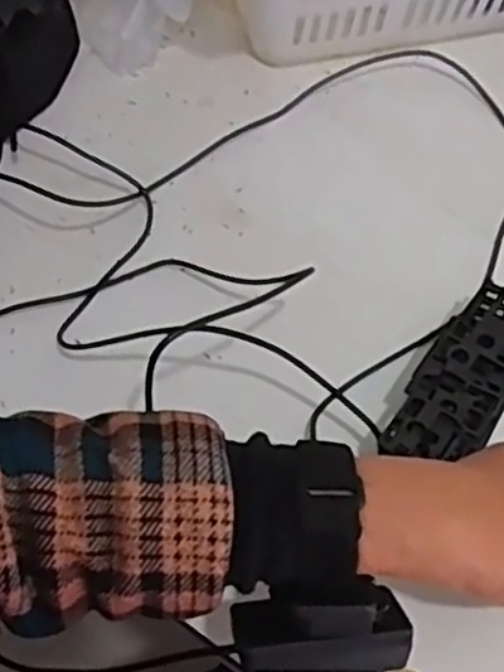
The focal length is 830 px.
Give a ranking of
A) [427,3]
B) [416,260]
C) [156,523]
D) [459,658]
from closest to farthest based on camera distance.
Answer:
[156,523], [459,658], [416,260], [427,3]

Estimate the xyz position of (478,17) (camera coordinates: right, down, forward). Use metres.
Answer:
(0.161, -0.228, 0.632)

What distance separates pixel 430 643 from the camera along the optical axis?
405 mm

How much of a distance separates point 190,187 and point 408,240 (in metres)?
0.15

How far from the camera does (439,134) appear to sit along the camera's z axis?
0.59 metres

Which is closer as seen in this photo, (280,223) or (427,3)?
(280,223)

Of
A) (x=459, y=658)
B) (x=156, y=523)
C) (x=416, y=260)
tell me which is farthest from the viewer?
(x=416, y=260)

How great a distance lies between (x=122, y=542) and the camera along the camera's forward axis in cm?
30.0

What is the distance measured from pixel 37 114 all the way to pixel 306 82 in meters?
0.20

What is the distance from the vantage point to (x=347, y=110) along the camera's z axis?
604 mm

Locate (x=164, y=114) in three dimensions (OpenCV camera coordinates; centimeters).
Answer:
(-6.5, -15.9, 60.5)

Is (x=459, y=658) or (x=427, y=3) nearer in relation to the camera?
(x=459, y=658)

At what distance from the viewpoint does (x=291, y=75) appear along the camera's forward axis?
0.63 m

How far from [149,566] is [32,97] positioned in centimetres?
39.9

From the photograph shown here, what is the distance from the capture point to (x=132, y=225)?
0.54 metres

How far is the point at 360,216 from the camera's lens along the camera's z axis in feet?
1.80

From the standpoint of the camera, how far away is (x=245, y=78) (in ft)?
2.05

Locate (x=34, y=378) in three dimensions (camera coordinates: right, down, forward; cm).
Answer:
(-12.8, 2.5, 47.5)

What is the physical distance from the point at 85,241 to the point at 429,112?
257mm

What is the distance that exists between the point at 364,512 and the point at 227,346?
7.67 inches

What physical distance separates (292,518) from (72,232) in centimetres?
30.0

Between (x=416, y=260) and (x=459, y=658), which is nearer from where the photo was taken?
(x=459, y=658)

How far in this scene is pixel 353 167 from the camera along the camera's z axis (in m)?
0.57
